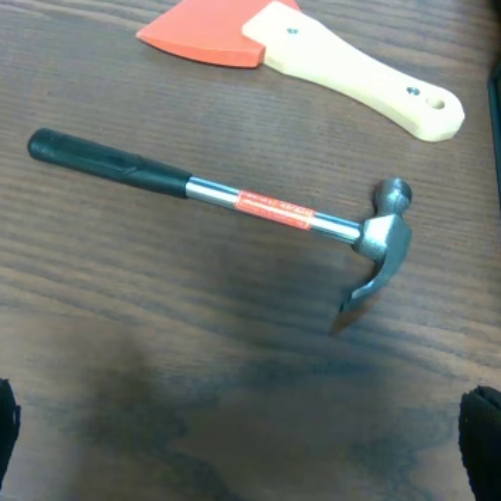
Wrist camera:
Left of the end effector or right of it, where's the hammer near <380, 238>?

right

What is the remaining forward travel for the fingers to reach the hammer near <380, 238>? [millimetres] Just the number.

107

